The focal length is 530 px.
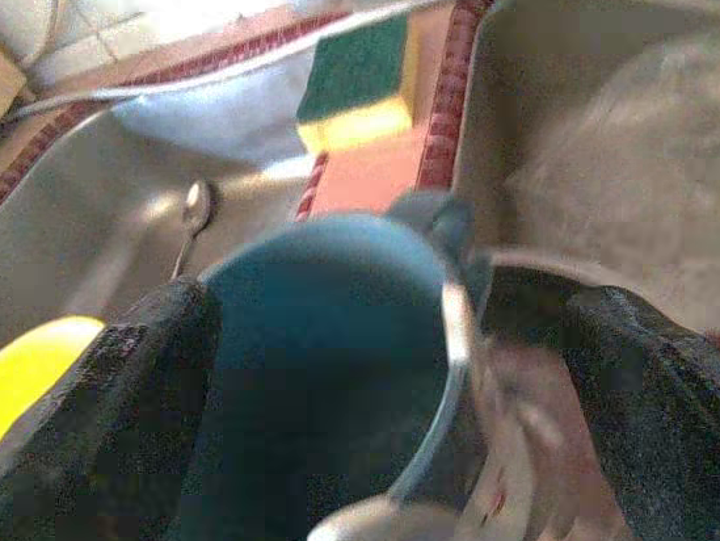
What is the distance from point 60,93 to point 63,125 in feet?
0.211

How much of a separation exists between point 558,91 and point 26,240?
0.529 meters

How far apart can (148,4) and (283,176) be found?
0.769 ft

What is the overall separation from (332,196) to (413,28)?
0.424 ft

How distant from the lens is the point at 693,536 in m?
0.066

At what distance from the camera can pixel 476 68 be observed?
354 mm

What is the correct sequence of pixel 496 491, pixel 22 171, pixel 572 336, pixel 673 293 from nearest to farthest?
pixel 572 336 → pixel 496 491 → pixel 673 293 → pixel 22 171

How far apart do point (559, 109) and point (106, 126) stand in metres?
0.477

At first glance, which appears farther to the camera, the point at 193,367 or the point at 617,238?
the point at 617,238

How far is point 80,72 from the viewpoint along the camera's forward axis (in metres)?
0.653

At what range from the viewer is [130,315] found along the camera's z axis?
0.080 metres

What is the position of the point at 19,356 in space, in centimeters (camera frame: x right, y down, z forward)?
(-14.6, 3.7, 22.2)

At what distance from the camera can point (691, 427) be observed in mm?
66

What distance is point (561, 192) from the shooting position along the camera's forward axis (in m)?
0.374

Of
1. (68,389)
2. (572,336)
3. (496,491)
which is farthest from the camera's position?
(496,491)

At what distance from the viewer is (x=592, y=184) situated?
0.376m

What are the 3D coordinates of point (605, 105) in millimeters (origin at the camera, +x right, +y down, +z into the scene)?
(172, -116, 377)

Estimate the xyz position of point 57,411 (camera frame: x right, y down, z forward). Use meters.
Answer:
(-0.035, 0.016, 0.060)

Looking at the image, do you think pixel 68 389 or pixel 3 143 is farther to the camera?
pixel 3 143

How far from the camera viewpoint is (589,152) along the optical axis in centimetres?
37.6

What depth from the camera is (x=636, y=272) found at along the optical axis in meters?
0.369

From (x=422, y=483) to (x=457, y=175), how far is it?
8.85 inches
